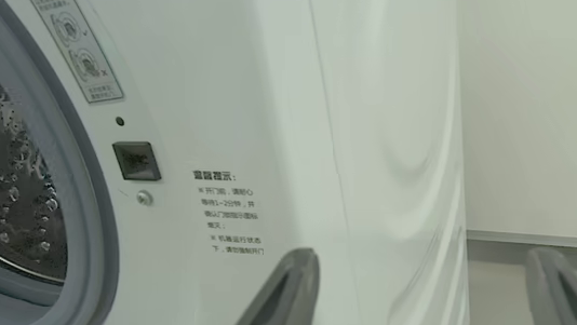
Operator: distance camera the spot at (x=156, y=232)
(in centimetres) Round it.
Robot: 32 cm
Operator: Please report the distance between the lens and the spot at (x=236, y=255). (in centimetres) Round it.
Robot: 28 cm
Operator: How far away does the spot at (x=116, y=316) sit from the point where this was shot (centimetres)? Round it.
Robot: 37 cm
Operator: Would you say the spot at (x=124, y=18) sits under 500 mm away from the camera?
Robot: yes
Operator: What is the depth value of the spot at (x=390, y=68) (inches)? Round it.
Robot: 15 in
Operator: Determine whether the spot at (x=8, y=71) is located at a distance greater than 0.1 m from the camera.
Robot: yes
